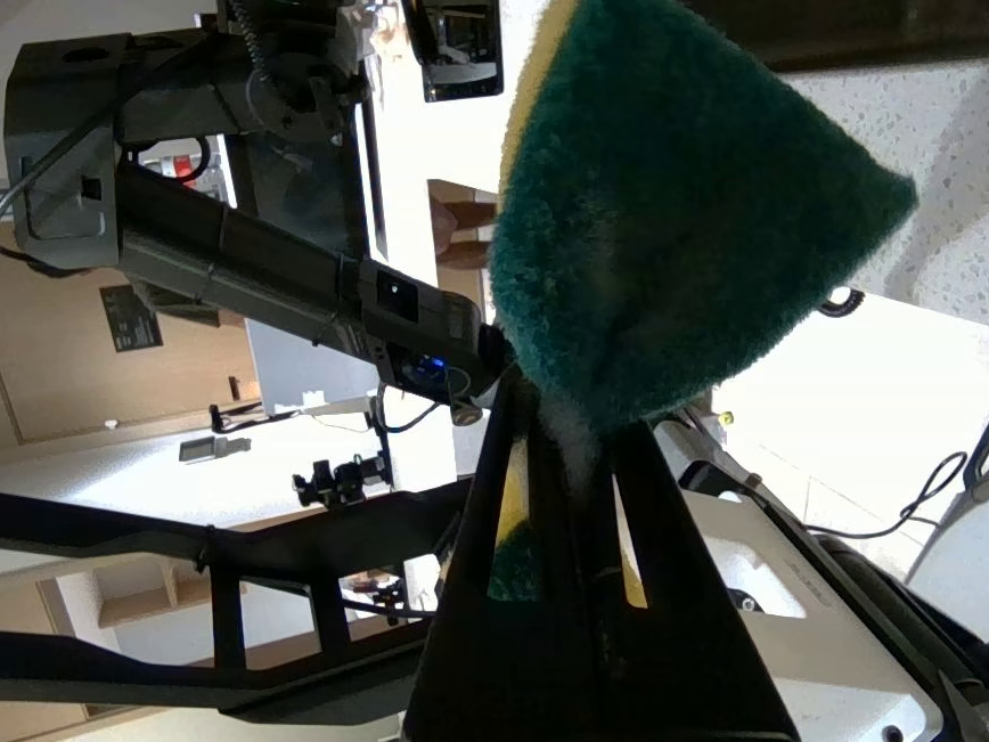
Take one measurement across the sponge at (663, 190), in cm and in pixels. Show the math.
Actual size ≈ 4.7 cm
Endpoints: (523, 369), (761, 67)
Size in the image = √((761 − 523)² + (369 − 67)²) = 385 px
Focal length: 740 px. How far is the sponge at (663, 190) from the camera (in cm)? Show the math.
Depth = focal length × actual size ÷ size in the image = 740 × 4.7 ÷ 385 = 9.0 cm
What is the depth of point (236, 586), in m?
0.332
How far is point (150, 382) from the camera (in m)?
3.422
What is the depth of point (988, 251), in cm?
29.0
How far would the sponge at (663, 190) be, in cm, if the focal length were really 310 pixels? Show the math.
Depth = focal length × actual size ÷ size in the image = 310 × 4.7 ÷ 385 = 3.8 cm
